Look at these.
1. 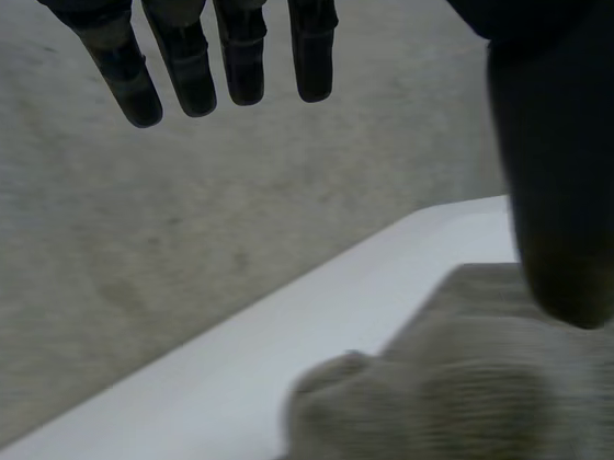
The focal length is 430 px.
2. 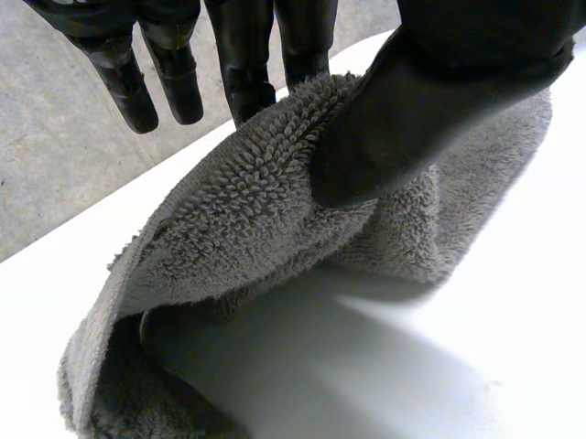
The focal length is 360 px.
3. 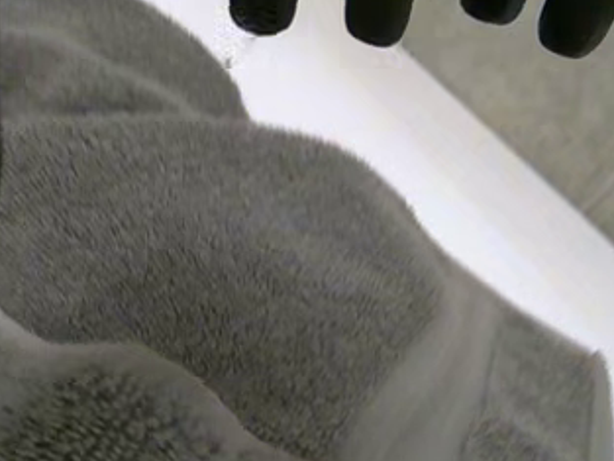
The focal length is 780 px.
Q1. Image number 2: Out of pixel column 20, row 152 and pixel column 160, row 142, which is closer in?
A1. pixel column 20, row 152

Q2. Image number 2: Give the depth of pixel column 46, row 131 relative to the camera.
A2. 22.6 in

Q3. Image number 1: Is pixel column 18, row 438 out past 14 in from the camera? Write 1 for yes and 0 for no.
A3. 1

